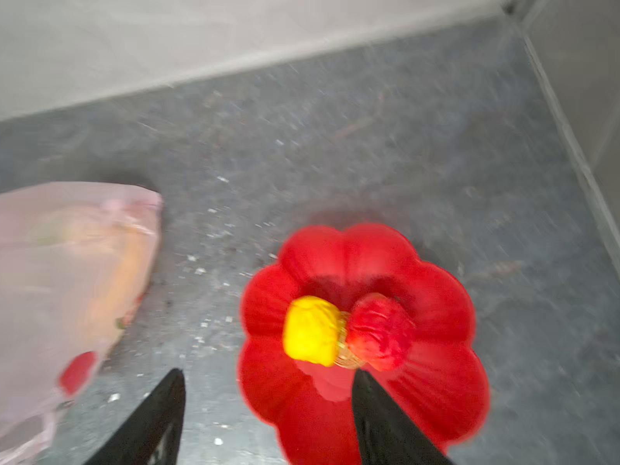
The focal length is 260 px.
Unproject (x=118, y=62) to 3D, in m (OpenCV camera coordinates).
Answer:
(-0.367, -0.308, 0.448)

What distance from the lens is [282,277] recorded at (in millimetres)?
328

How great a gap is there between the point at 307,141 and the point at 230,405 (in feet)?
1.217

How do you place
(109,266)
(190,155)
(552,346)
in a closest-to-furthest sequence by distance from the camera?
(109,266)
(552,346)
(190,155)

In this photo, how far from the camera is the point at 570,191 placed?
379mm

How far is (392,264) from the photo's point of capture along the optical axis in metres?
0.331

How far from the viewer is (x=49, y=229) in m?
0.244

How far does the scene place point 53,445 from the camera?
1.013ft

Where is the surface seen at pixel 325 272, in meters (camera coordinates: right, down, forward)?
(0.017, 0.050, 0.350)

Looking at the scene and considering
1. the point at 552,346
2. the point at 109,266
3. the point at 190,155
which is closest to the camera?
the point at 109,266

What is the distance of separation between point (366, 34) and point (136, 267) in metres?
0.525

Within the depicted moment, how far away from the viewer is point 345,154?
412mm

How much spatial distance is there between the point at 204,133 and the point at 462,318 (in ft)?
1.468

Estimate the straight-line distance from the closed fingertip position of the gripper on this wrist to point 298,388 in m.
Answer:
0.251

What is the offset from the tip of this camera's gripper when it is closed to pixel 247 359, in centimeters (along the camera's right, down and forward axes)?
(-5.7, 8.6, 19.7)

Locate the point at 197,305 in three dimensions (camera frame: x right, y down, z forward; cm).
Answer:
(-16.4, 9.9, 35.5)

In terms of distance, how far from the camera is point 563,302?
34.2 centimetres

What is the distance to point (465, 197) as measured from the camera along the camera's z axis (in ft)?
1.257

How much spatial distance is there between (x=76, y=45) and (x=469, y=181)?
2.235ft

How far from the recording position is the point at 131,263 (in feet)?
1.038

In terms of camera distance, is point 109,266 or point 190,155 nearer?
point 109,266

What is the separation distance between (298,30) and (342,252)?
383 millimetres

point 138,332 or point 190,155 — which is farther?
point 190,155

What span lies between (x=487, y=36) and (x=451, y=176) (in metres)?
0.240

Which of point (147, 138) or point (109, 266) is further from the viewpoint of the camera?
point (147, 138)

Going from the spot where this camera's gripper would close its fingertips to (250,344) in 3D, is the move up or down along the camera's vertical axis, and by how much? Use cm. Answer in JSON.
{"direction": "down", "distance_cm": 7.1}

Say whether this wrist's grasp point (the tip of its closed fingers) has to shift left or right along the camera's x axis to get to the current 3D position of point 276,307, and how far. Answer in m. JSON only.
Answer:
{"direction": "left", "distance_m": 0.029}
